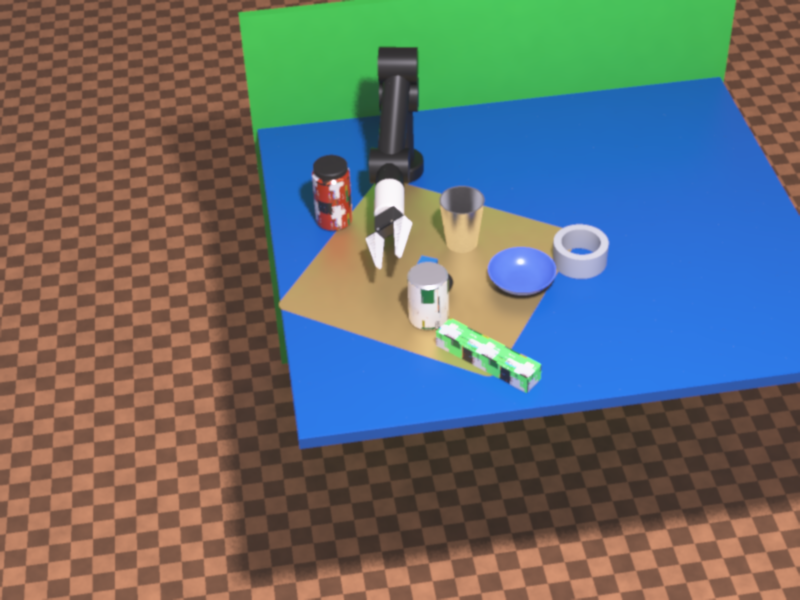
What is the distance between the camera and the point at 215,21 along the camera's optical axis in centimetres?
480.8

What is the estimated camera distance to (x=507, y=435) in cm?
339.2

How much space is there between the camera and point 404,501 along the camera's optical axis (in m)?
3.253

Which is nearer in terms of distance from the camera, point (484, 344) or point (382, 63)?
point (484, 344)

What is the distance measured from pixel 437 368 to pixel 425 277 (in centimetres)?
16.6

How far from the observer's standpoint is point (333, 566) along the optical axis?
312.4 centimetres

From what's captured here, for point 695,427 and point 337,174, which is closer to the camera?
point 337,174

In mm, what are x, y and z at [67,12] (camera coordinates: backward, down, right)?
(-4880, -997, -1153)

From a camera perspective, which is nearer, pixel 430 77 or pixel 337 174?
pixel 337 174

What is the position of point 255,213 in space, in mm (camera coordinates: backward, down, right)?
(-4041, -248, -415)

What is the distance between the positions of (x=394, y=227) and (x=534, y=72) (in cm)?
66.1

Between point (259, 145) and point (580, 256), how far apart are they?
32.91 inches

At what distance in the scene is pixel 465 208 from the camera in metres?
2.772

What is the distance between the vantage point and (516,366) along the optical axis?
2.481 m

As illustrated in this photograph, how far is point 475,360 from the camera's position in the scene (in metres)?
2.526

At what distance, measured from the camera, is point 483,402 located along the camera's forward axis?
247.2cm

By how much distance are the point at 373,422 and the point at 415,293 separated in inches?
10.21
